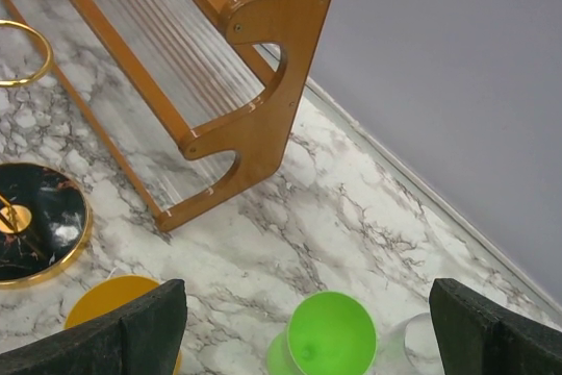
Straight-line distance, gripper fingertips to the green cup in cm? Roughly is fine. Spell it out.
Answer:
thirty-one centimetres
